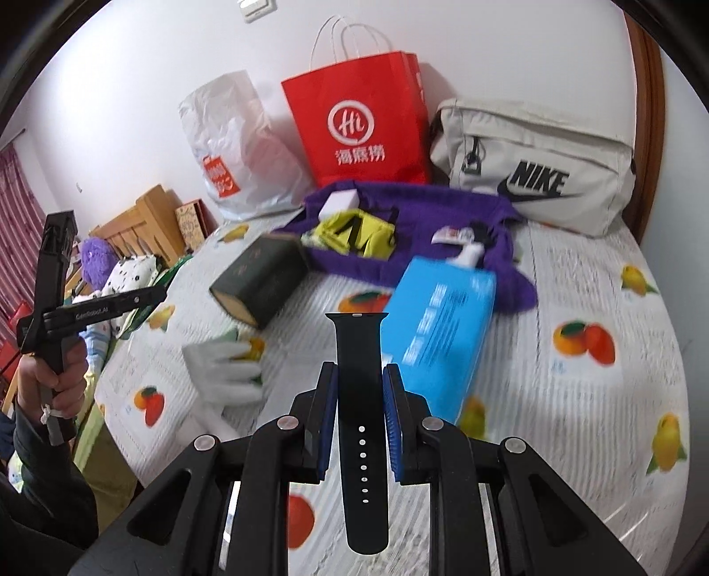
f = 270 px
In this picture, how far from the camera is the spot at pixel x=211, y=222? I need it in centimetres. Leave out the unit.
87.8
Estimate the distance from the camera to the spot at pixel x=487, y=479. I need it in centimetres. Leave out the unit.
6.2
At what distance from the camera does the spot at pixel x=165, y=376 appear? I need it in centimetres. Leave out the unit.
30.7
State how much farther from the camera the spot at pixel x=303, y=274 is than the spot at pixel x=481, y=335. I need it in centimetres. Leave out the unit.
17.3
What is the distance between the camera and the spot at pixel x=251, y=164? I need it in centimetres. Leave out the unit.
44.0
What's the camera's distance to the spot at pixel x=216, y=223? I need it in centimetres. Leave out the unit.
87.8
